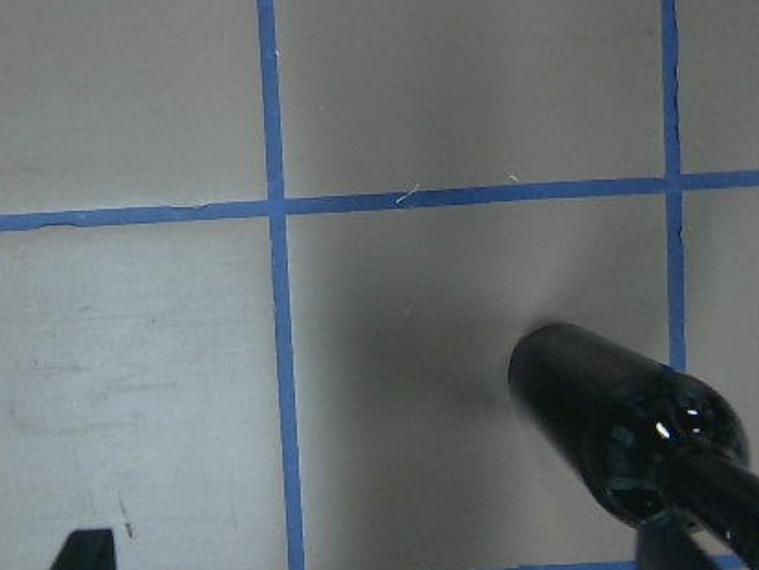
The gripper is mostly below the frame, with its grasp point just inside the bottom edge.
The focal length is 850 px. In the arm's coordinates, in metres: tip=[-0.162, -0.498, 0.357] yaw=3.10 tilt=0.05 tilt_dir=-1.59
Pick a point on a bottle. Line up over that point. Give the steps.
Bottle: at (655, 440)
Where the gripper would land: (325, 303)
Error right in the picture ≈ 0.132 m
Error up in the picture ≈ -0.036 m
Picture right, in the arm's axes = (cos(yaw), sin(yaw)) = (cos(3.10), sin(3.10)) = (-0.999, 0.042)
Picture up, in the arm's axes = (-sin(yaw), cos(yaw)) = (-0.042, -0.999)
Move = error right × picture right + error up × picture up = 0.132 × (-0.999, 0.042) + (-0.036) × (-0.042, -0.999) = (-0.130, 0.042) m
New position = tip + move = (-0.162, -0.498) + (-0.130, 0.042) = (-0.292, -0.456) m
Distance to move = √((-0.130)² + 0.042²) = 0.137 m
Already lined up (within 0.02 m)? 0.137 ≥ 0.02, so no
